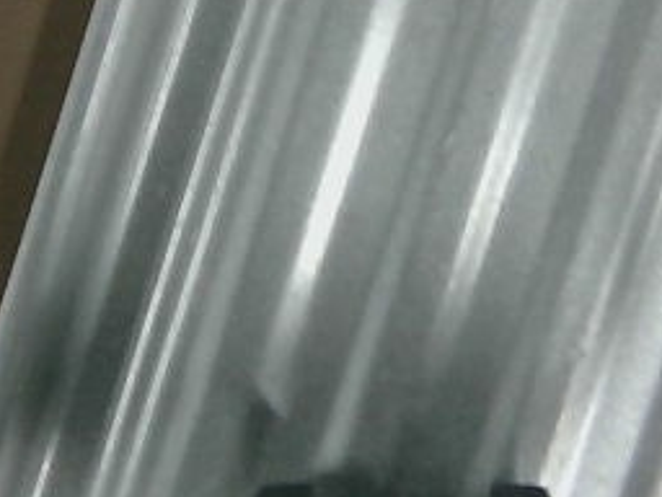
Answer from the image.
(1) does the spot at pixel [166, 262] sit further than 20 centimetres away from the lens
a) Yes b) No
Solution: b
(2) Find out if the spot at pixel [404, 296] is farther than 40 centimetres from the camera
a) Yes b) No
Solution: b
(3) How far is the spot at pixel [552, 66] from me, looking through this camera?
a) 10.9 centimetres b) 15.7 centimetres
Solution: b
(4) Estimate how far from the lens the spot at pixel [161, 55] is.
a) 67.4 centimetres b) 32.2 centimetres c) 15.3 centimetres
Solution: c
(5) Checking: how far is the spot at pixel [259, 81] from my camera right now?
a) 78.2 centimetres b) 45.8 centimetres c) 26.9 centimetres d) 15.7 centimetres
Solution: d
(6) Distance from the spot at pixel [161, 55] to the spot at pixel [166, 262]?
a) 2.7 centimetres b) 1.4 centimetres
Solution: a
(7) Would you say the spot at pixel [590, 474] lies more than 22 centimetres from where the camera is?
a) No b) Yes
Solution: a
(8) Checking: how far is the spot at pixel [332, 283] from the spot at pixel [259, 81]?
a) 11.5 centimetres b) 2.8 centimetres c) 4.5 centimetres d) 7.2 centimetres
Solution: b
